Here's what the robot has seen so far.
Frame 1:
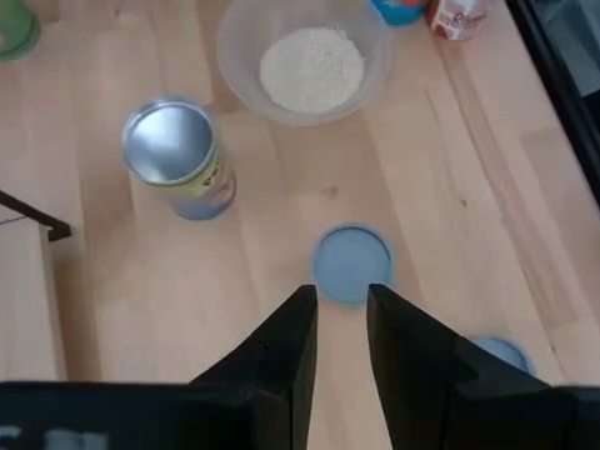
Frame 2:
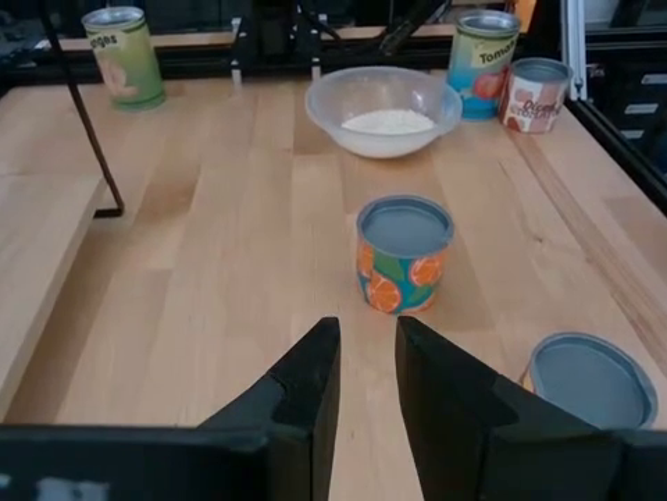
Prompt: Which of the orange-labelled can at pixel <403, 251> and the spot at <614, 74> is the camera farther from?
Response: the spot at <614, 74>

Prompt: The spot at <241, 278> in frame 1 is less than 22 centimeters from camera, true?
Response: nope

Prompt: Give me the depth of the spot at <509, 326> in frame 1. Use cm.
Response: about 34.5 centimeters

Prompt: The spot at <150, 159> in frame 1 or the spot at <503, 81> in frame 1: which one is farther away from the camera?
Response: the spot at <503, 81> in frame 1

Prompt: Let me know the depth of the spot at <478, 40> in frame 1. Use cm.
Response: about 42.4 centimeters

